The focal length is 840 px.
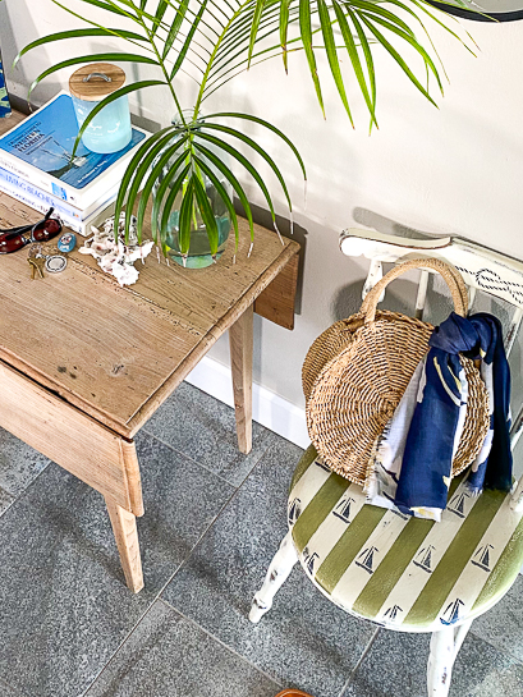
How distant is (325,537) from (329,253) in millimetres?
536

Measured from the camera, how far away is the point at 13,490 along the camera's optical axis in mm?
1956

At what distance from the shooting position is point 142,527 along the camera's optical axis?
192 centimetres

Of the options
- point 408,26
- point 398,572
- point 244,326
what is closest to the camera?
point 408,26

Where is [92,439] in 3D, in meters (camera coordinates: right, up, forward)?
(-0.27, -0.14, 1.35)

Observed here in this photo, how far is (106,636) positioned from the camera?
5.80 feet

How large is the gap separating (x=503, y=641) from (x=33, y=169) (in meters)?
1.32

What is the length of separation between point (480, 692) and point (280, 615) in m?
0.41

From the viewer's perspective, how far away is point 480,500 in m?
1.51

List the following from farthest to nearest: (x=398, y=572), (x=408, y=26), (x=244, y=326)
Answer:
(x=244, y=326) → (x=398, y=572) → (x=408, y=26)

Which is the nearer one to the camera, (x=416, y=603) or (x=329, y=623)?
(x=416, y=603)

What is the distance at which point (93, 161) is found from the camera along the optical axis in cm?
153

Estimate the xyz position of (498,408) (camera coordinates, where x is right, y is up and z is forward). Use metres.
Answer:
(0.39, -0.10, 1.42)

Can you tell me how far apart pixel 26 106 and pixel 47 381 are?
33.9 inches

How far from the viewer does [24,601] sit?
180 centimetres

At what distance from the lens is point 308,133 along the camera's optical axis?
1.46 meters

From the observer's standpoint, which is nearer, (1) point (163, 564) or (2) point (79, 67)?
(2) point (79, 67)

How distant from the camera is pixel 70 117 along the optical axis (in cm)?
161

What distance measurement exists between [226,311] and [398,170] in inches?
14.9

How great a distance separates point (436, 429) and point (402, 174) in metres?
0.43

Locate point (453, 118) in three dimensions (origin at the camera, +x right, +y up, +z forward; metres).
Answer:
(0.29, 0.35, 1.28)

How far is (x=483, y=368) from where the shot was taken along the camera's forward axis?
1390mm

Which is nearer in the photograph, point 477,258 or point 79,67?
point 477,258
